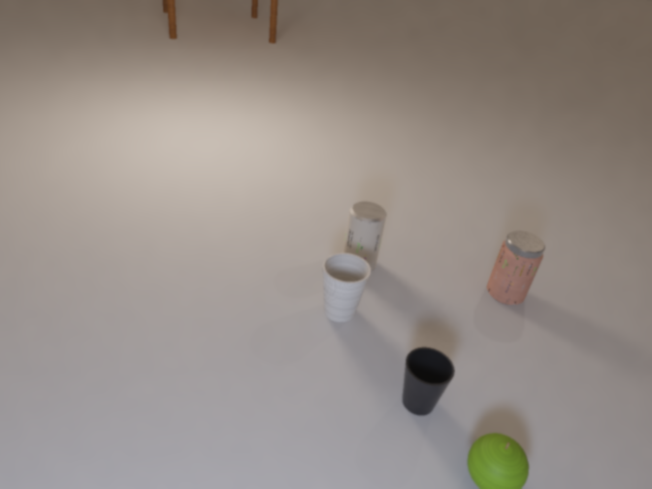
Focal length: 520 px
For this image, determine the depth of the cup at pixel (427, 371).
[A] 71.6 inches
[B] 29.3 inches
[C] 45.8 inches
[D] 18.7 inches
B
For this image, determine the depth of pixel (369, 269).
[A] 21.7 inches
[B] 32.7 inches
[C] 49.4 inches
B
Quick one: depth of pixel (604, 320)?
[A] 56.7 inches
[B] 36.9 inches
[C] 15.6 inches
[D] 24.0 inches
B
